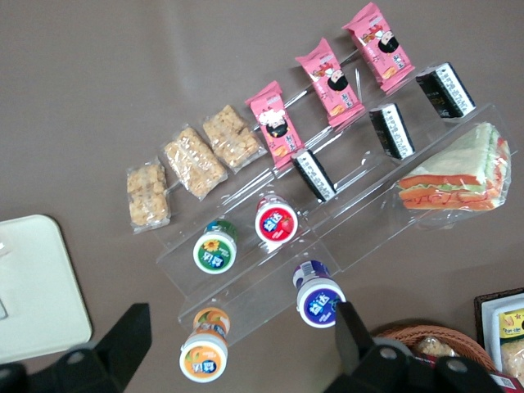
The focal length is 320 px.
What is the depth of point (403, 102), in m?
0.543
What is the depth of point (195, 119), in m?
0.548
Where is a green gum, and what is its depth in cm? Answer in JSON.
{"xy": [214, 250], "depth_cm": 41.1}
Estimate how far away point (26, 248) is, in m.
0.577
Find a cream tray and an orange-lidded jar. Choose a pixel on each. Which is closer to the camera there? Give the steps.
Cream tray: pixel (32, 286), depth ≈ 58.9 cm
Orange-lidded jar: pixel (202, 357), depth ≈ 36.5 cm
Comparison: 36.5 < 58.9
Closer to the camera: orange-lidded jar
